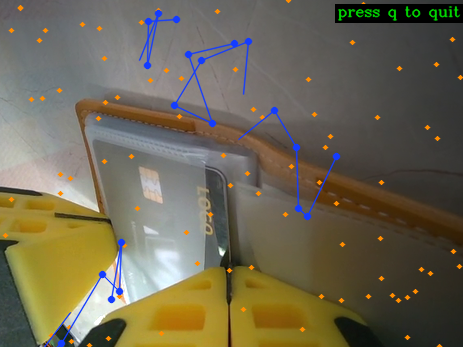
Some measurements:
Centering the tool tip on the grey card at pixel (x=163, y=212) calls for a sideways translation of 2 centimetres to the left.
